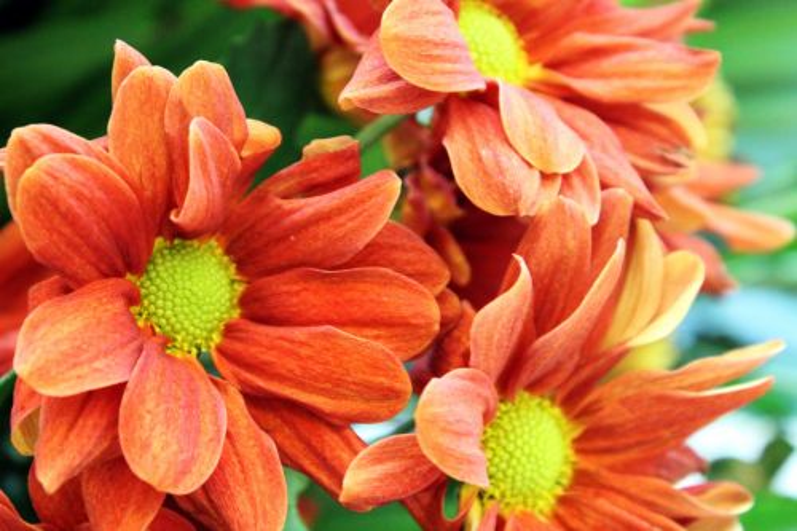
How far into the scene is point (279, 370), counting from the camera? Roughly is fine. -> 24 centimetres
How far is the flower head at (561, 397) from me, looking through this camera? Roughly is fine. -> 27 centimetres
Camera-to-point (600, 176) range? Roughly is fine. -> 26 centimetres
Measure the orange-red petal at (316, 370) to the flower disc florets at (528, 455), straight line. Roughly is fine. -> 4 centimetres
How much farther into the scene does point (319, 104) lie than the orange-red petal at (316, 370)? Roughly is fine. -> 5 centimetres
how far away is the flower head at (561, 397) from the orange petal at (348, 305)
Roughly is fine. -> 4 centimetres
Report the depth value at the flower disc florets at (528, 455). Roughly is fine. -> 26 centimetres
